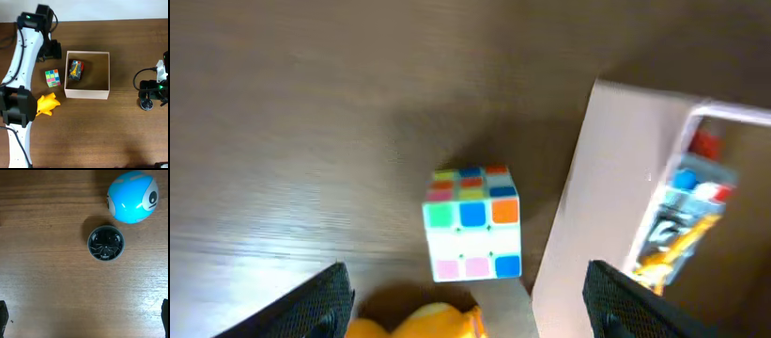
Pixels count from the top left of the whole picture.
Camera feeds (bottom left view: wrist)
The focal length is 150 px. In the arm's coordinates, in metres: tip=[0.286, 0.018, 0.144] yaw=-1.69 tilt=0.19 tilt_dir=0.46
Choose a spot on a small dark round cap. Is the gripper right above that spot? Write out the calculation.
Small dark round cap: at (106, 243)
Where the gripper would land: (90, 253)
Offset right in the picture ~ 0.021 m
Offset up in the picture ~ 0.015 m
Picture right, in the arm's axes = (cos(yaw), sin(yaw)) = (cos(-1.69), sin(-1.69)) = (-0.119, -0.993)
Picture up, in the arm's axes = (-sin(yaw), cos(yaw)) = (0.993, -0.119)
Move = offset right * picture right + offset up * picture up = 0.021 * (-0.119, -0.993) + 0.015 * (0.993, -0.119) = (0.012, -0.023) m
New position = tip + move = (0.286, 0.018) + (0.012, -0.023) = (0.298, -0.005) m
Length of the move = sqrt(0.012**2 + (-0.023)**2) = 0.026 m
Lined up (within 0.02 m)? 0.026 >= 0.02, so no
